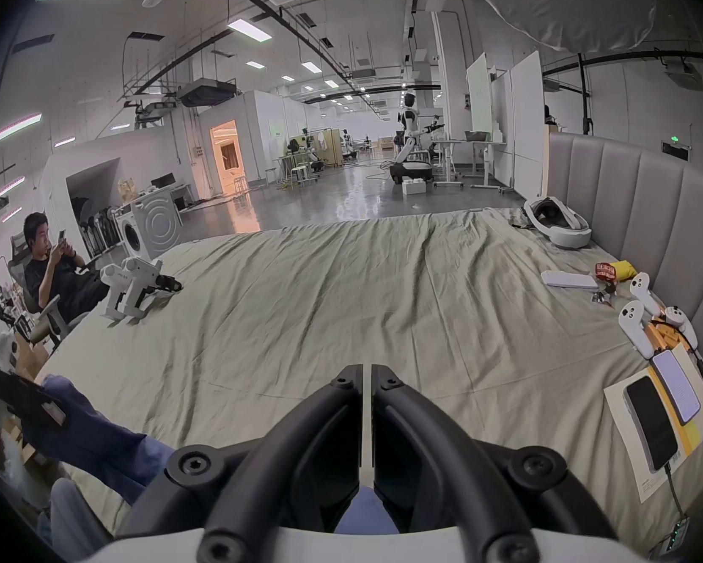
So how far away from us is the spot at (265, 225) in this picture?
Approx. 3.139 meters

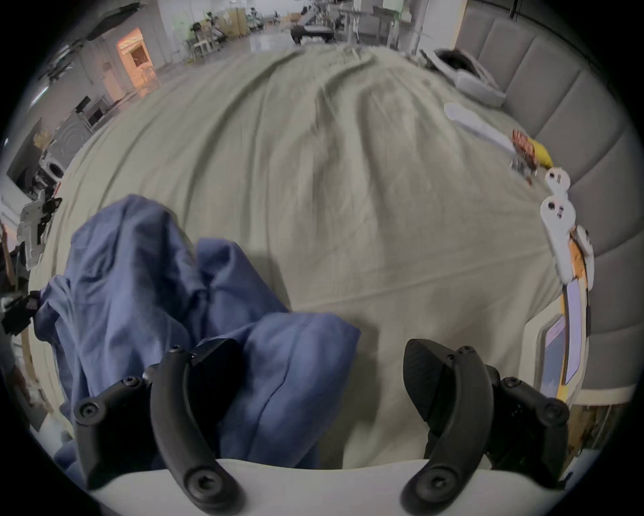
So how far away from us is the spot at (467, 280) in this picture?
Approx. 0.118 meters

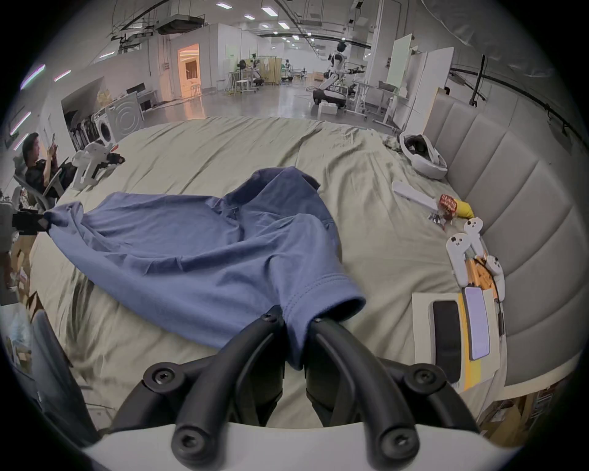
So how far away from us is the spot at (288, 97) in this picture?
Approx. 3.484 meters

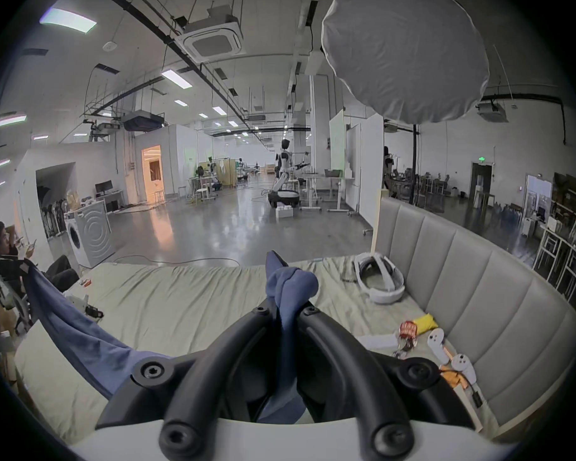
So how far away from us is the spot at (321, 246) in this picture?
Approx. 2.256 meters

